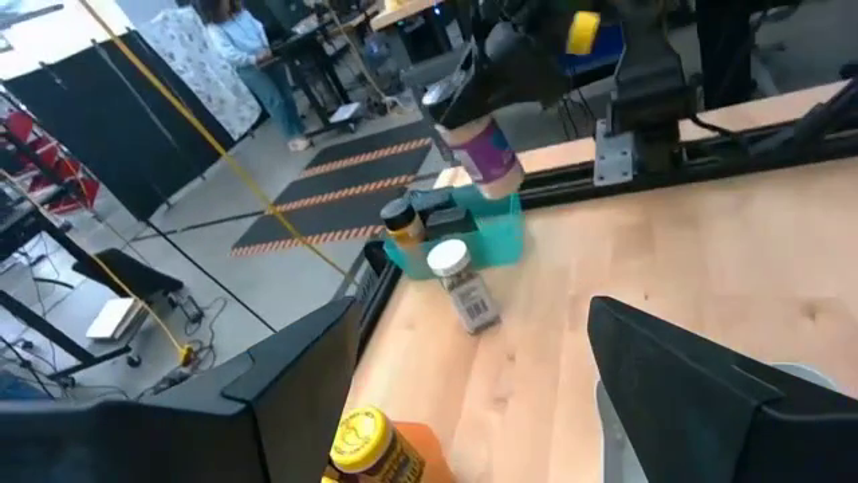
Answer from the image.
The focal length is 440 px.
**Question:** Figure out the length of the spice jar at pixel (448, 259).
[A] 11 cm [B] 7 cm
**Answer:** [A] 11 cm

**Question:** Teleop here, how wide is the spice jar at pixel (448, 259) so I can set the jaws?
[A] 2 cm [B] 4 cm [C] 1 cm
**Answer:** [B] 4 cm

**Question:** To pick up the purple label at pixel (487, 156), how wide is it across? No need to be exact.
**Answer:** 4 cm.

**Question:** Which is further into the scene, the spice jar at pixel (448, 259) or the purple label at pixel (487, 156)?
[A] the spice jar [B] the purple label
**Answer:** [A] the spice jar

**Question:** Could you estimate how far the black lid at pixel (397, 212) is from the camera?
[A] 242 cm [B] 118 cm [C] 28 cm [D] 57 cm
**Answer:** [D] 57 cm

